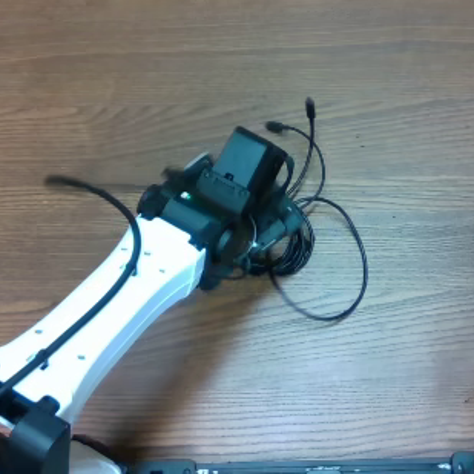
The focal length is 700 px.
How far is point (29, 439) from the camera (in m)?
0.402
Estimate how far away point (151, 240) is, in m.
0.534
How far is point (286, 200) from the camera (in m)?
0.765
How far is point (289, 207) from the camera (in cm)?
76.3
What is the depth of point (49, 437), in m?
0.403
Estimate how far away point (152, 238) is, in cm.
53.6
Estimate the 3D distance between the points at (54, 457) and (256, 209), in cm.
38.1
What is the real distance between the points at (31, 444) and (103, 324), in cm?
9.4
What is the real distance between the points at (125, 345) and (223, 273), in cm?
25.3
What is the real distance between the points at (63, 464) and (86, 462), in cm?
19.7
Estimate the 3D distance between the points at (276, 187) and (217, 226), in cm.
22.0
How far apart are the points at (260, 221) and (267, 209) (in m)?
0.015
